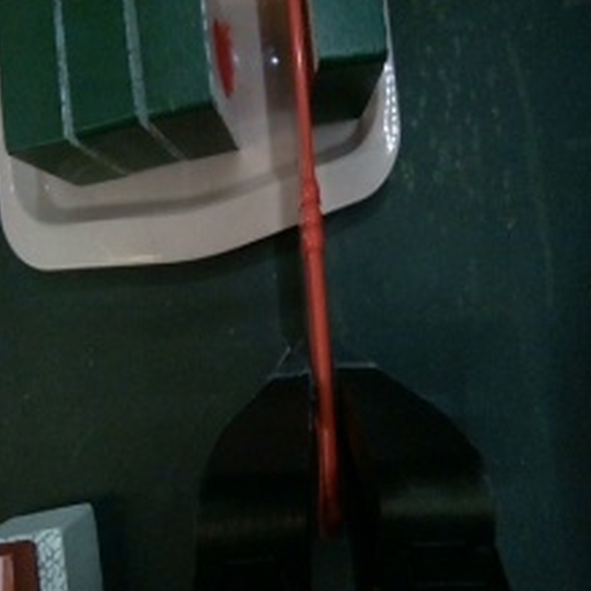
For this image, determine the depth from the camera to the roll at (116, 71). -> 121 millimetres
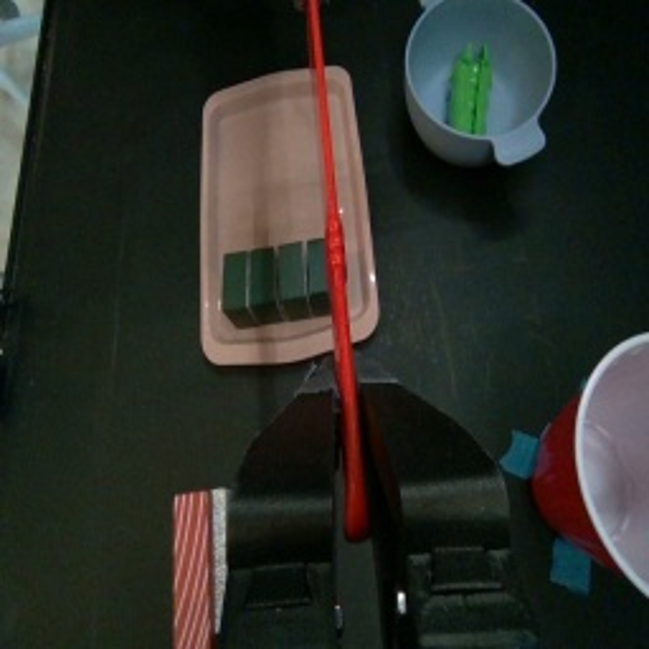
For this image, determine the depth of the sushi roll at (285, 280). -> 310 millimetres
